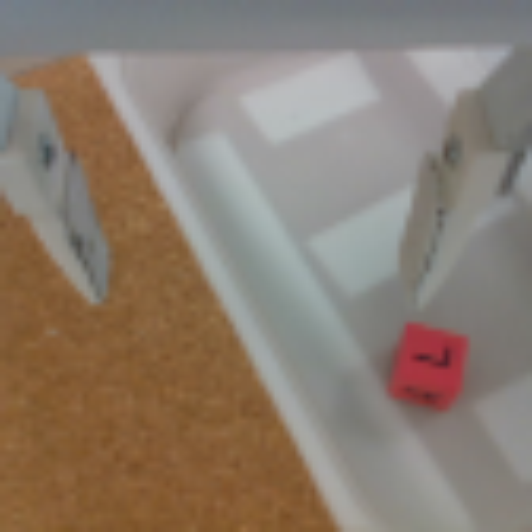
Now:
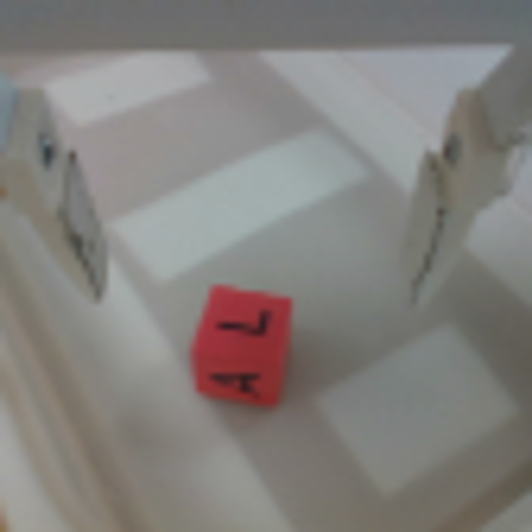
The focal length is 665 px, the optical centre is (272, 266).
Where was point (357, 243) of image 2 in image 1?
[505, 273]
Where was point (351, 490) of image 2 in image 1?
[499, 476]
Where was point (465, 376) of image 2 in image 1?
out of view
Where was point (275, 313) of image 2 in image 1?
[455, 349]
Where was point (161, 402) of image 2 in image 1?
[359, 397]
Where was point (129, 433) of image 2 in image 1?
[339, 420]
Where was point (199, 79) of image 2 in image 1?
[369, 96]
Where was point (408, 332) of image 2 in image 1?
out of view
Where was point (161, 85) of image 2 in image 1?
[337, 102]
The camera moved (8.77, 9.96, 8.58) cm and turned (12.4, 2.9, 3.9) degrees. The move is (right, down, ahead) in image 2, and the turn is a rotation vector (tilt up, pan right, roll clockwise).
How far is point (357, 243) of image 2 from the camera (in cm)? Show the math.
In image 1: (505, 273)
Lens distortion: small
With the camera's turn undone = (505, 273) rotated by (-12.4, -2.9, -3.9) degrees = (478, 403)
Disparity in y = 403 - 243 = 160 px
Pixels from centre = 403 - 266 = 137 px
Depth = (focal length × move down - pixels from centre × move ahead) / disparity = (665 × 9.96 - 137 × 8.58) / 160 = (6623.4 - 1175.46) / 160 = 5447.94 / 160 = 34.0 cm
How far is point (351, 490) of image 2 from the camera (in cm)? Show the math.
In image 1: (499, 476)
Lens distortion: small
With the camera's turn undone = (499, 476) rotated by (-12.4, -2.9, -3.9) degrees = (502, 626)
Disparity in x = 502 - 351 = 151 px
Pixels from centre = 502 - 272 = 230 px
Depth = (focal length × move right - pixels from centre × move ahead) / disparity = (665 × 8.77 - 230 × 8.58) / 151 = (5832.05 - 1973.4) / 151 = 3858.65 / 151 = 25.6 cm
